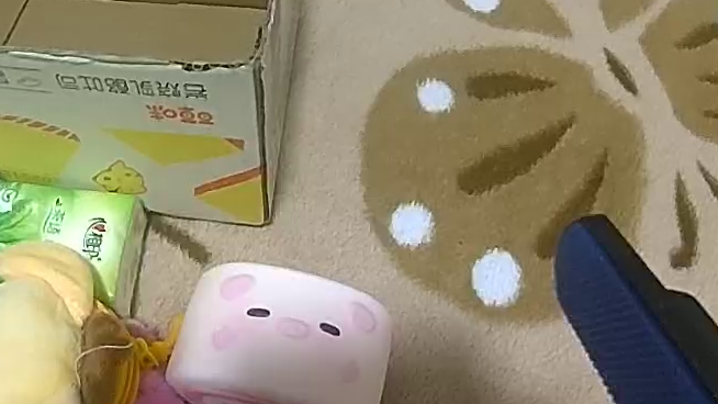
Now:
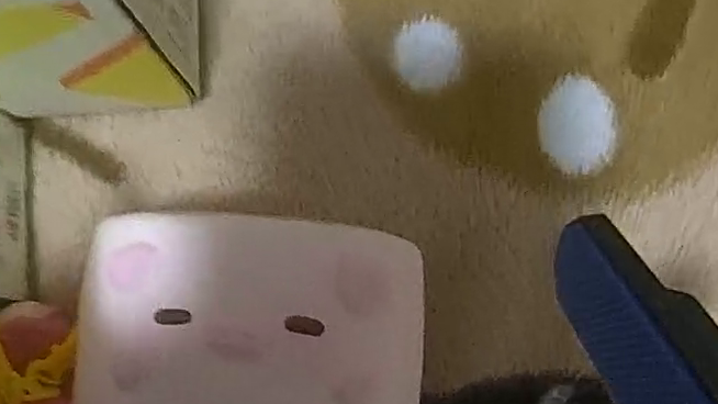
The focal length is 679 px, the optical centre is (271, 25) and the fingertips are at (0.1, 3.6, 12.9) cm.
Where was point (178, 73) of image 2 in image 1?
[265, 202]
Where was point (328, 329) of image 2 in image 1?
[343, 335]
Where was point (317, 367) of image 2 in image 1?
[334, 354]
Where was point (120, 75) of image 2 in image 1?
[232, 193]
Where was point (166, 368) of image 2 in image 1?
[246, 340]
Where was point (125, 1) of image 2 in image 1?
[264, 148]
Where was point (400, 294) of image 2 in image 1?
[382, 333]
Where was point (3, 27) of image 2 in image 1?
[186, 144]
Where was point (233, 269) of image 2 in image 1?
[297, 294]
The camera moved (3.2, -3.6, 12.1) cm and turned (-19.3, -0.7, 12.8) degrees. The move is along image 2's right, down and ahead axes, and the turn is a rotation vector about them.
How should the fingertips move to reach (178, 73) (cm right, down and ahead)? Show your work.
In image 1: (265, 202)
Lens distortion: small
With the camera's turn undone = (265, 202) rotated by (19.3, 0.7, -12.8) degrees = (286, -33)
Parallax in x = 286 − 178 = 108 px
Pixels from centre = 286 − 271 = 15 px
Depth = (focal length × move right − pixels from centre × move ahead) ÷ parallax = (679 × 3.2 − 15 × 12.1) ÷ 108 = (2172.8 − 181.5) ÷ 108 = 1991.3 ÷ 108 = 18.4 cm
Right of the camera = (x − centre x) × depth ÷ focal length = (178 − 271) × 18.4 ÷ 679 = -2.5 cm
Down from the camera = (y − centre y) × depth ÷ focal length = (73 − 25) × 18.4 ÷ 679 = 1.3 cm
Offset = (right, down, depth) − fingertips = (-2.5, 1.3, 18.4) − (0.1, 3.6, 12.9) = (-2.6, -2.3, 5.5) cm
If I closed now, would that point be between the fingertips? no
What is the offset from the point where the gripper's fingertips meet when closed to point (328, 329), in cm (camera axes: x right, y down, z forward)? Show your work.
In image 1: (343, 335)
Lens distortion: significant, but it mostly cancels in the depth
With the camera's turn undone = (343, 335) rotated by (19.3, 0.7, -12.8) degrees = (382, 67)
Parallax in y = 67 − 329 = -262 px
Pixels from centre = 67 − 25 = 42 px
Depth = (focal length × move down − pixels from centre × move ahead) ÷ parallax = (679 × (-3.6) − 42 × 12.1) ÷ (-262) = (-2444.4 − 508.2) ÷ (-262) = -2952.6 ÷ (-262) = 11.3 cm
Right of the camera ≈ 1.0 cm
Down from the camera ≈ 5.5 cm
Offset = (right, down, depth) − fingertips = (1.0, 5.5, 11.3) − (0.1, 3.6, 12.9) = (0.9, 1.9, -1.6) cm
If I closed now, would that point be between the fingertips? maybe
